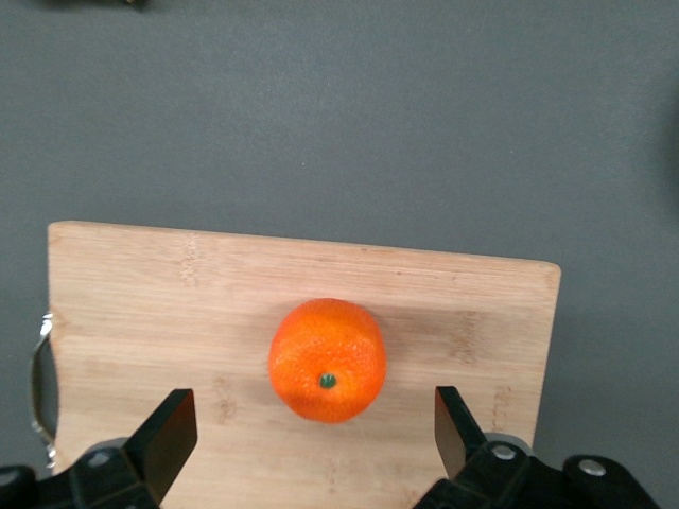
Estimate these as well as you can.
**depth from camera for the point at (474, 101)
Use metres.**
approx. 0.264 m

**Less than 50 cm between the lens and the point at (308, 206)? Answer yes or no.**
yes

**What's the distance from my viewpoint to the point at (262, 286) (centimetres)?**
approx. 26.7 cm

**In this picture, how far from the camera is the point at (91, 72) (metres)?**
approx. 0.262 m

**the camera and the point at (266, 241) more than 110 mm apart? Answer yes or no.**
yes

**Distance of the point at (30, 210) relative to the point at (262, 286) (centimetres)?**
approx. 16.6 cm

